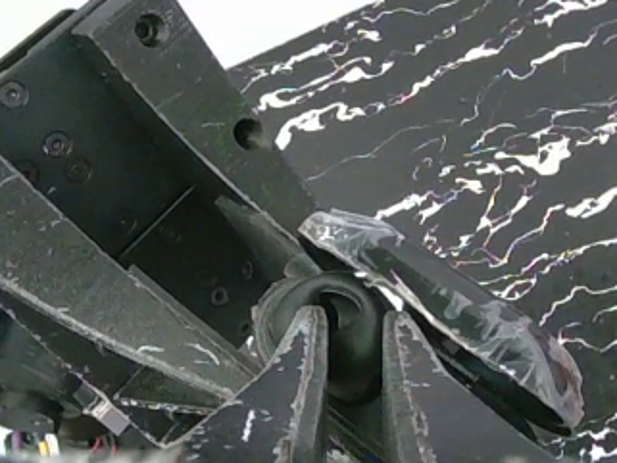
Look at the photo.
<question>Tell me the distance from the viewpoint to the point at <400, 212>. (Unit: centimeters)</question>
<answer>Approx. 57.7 cm.</answer>
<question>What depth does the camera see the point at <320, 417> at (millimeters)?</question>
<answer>Approx. 103 mm.</answer>
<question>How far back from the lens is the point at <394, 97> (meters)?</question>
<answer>Approx. 0.637 m.</answer>
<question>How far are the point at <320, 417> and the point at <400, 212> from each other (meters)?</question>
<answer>Approx. 0.481 m.</answer>
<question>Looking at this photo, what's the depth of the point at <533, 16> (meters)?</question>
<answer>Approx. 0.648 m.</answer>
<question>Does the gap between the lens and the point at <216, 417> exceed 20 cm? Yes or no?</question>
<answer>No.</answer>
